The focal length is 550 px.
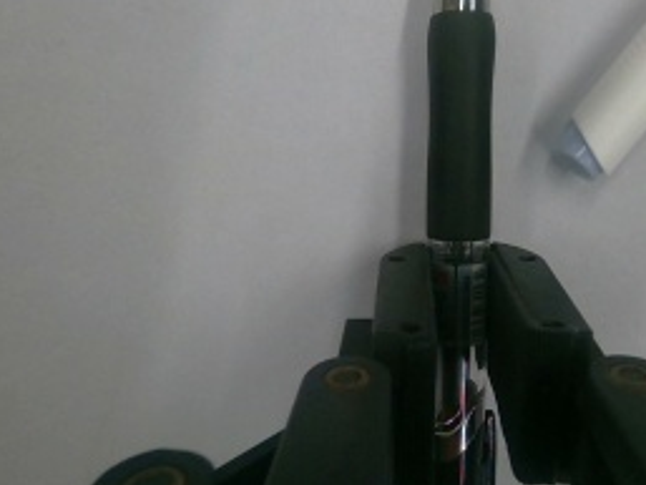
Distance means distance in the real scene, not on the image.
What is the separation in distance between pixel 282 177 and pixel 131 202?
2.8cm

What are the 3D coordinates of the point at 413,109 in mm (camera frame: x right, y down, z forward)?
(17, -25, 101)

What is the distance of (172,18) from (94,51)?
0.048ft

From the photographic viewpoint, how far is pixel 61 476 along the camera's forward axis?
11.5 centimetres

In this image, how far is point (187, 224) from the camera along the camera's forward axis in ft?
0.347

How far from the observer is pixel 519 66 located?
99mm

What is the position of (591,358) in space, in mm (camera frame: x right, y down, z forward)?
(35, 15, 67)

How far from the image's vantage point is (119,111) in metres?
0.102

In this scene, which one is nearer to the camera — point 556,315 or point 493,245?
point 556,315

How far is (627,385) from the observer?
6.1cm

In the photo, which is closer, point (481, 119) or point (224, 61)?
point (481, 119)

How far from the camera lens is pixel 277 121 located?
0.102m

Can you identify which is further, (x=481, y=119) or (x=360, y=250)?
(x=360, y=250)

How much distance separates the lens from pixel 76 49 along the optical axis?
0.101 meters

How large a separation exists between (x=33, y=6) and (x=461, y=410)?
98 mm

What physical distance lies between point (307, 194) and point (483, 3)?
45 millimetres

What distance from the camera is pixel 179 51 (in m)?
0.100

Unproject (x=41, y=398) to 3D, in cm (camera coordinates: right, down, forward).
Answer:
(-5.3, 3.0, 11.2)

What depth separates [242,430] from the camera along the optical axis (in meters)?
0.113

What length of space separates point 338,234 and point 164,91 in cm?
4.0
